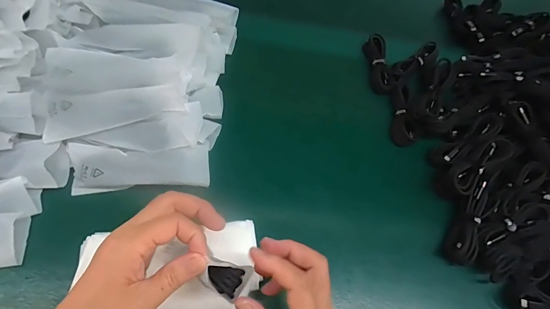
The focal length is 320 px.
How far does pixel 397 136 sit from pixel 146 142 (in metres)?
0.345

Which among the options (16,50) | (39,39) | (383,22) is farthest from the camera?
(383,22)

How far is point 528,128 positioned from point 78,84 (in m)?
0.599

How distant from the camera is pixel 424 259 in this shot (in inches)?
15.61

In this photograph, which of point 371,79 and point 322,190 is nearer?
point 322,190

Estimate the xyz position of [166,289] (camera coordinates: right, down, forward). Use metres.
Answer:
(-0.077, 0.096, 0.228)

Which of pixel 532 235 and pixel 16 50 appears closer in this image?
pixel 16 50

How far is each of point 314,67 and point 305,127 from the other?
10.3 centimetres

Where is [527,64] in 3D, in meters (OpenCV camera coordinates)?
(0.393, -0.140, 0.497)

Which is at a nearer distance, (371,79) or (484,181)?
(484,181)

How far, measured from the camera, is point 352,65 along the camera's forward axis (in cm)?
51.6

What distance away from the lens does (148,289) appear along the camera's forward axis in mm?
222

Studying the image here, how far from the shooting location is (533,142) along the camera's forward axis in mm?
455

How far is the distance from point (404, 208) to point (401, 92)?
18.5cm

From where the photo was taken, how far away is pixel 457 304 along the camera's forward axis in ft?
1.255

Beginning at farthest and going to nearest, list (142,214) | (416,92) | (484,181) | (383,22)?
(383,22) → (416,92) → (484,181) → (142,214)

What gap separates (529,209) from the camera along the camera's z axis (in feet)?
1.351

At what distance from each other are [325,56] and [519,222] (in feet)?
1.161

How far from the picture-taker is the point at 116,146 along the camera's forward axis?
14.67 inches

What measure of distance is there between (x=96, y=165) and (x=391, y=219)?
364mm

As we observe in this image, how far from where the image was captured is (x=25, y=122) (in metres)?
0.344

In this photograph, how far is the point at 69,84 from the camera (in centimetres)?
35.1

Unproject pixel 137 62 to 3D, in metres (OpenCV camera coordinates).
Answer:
(-0.154, -0.103, 0.357)
